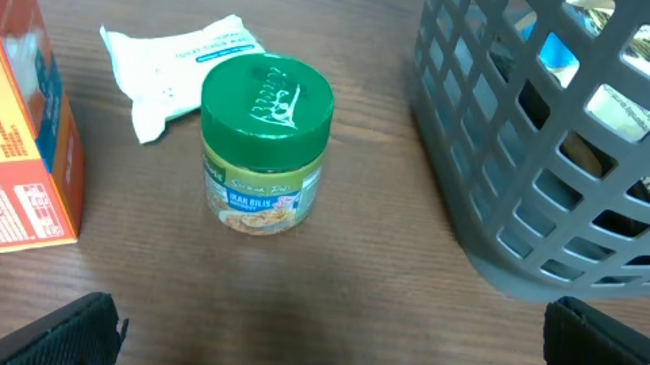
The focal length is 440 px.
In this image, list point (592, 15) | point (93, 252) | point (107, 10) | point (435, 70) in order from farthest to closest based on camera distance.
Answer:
point (107, 10), point (435, 70), point (93, 252), point (592, 15)

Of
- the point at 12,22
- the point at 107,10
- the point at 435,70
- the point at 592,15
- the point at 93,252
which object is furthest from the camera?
the point at 107,10

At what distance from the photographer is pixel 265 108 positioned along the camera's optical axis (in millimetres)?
206

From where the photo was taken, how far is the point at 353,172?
0.995ft

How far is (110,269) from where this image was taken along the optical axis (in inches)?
9.10

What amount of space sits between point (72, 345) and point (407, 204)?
23.3 cm

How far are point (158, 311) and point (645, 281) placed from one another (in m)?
0.262

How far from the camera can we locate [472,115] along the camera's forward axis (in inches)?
9.59

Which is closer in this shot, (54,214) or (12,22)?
(12,22)

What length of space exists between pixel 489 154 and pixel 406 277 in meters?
0.085

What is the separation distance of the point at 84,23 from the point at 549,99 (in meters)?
0.365

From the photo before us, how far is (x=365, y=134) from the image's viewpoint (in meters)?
0.330

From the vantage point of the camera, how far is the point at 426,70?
11.96 inches

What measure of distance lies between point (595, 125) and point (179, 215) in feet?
0.702

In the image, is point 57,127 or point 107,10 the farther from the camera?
point 107,10

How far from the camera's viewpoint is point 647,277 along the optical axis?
0.234m

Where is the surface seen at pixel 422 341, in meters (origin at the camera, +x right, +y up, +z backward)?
(0.051, -0.083, -0.232)

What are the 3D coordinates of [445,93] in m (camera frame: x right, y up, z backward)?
(0.076, 0.056, -0.273)

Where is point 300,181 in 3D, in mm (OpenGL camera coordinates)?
(-12, 1, -228)

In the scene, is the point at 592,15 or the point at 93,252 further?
the point at 93,252

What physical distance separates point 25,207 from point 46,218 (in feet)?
0.039

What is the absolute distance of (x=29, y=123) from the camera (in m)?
0.176

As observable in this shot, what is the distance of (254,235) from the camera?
10.16 inches
